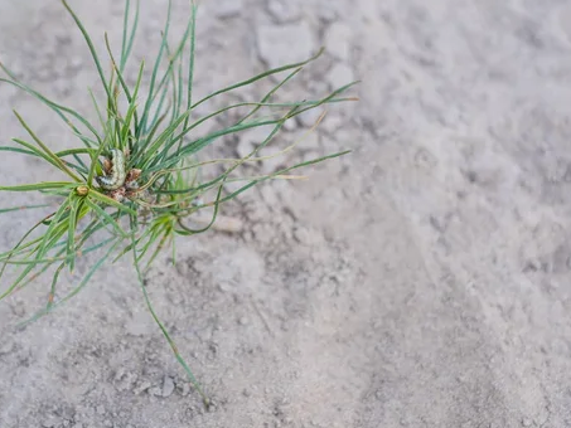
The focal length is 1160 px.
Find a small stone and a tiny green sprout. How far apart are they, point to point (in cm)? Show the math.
Small stone: pixel (285, 44), depth ≈ 45.5 cm
Tiny green sprout: pixel (136, 164), depth ≈ 36.1 cm
Gap in the image plane ≈ 7.1 cm
Depth gap = 45.5 - 36.1 = 9.4 cm
Distance = √(gap in the image plane² + depth gap²) = √(7.1² + 9.4²) = 11.8 cm
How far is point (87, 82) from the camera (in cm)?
44.6
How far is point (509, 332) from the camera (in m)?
0.40
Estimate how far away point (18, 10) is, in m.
0.47
